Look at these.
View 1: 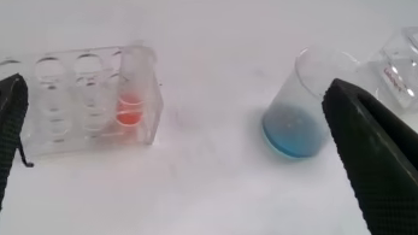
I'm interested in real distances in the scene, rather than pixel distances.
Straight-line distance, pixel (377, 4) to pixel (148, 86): 458 mm.
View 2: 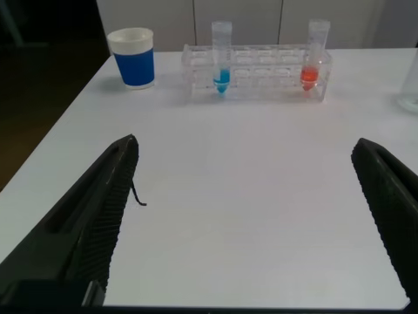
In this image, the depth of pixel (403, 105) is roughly 448 mm.
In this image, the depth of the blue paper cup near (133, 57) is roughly 483 mm.
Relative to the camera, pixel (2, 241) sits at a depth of 292 mm.
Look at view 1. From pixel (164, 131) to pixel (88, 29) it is 170 mm.
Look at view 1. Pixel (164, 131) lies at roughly 425 mm from the camera.
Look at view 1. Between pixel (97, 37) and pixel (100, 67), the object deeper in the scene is pixel (97, 37).
